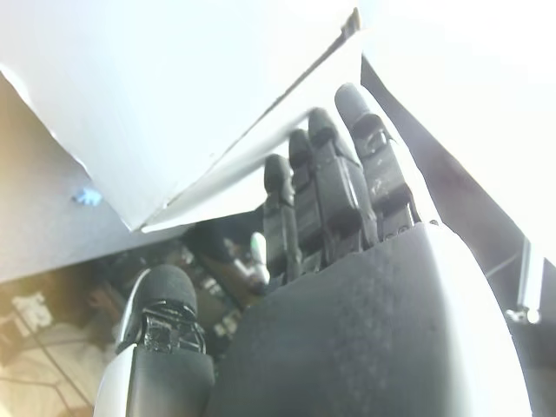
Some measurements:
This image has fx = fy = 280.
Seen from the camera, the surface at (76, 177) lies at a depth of 32.8 cm.
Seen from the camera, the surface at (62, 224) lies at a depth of 37.9 cm.
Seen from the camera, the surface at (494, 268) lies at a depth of 45.3 cm.
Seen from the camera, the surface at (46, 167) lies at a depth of 28.4 cm.
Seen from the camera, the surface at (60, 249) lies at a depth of 42.4 cm.
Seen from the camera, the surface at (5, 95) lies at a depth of 20.2 cm.
